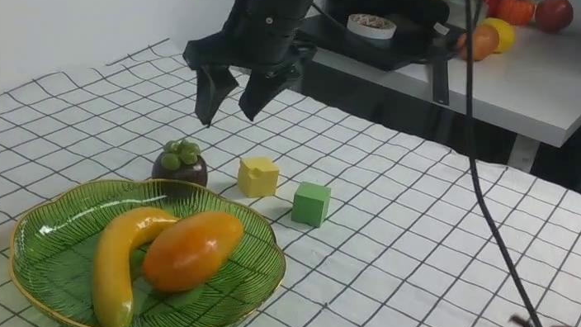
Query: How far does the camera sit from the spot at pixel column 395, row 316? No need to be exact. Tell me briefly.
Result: Close to 72 cm.
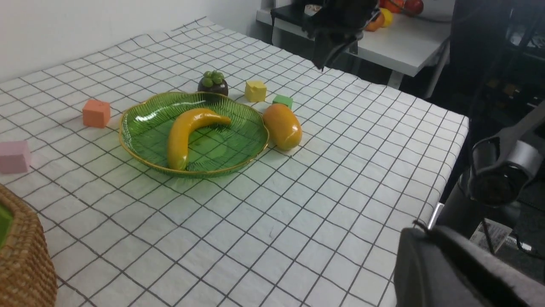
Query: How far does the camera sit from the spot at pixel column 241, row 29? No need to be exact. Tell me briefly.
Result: Close to 133 cm.
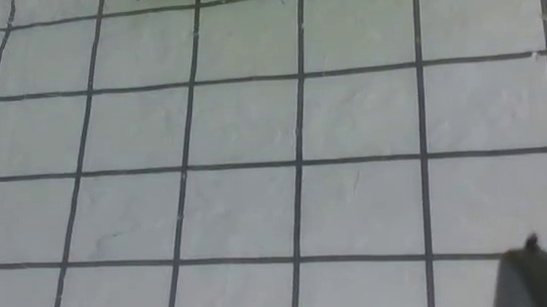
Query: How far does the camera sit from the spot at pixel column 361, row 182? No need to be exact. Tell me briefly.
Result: Close to 35 cm.
